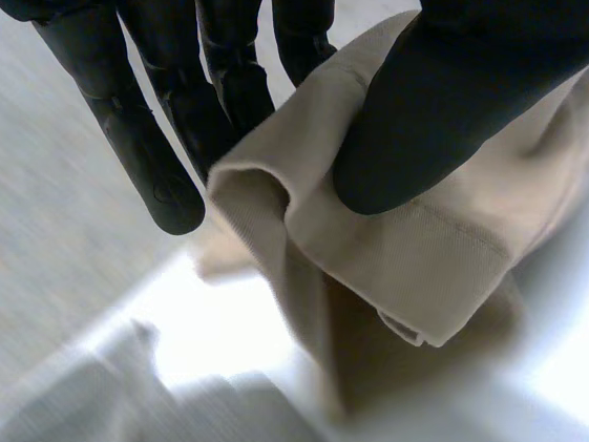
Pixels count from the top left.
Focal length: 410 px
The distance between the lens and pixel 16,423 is 23cm.
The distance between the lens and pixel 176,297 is 44cm.
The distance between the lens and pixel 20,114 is 52cm.
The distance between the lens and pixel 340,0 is 69cm.
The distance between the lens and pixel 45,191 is 54cm.
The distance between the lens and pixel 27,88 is 52cm.
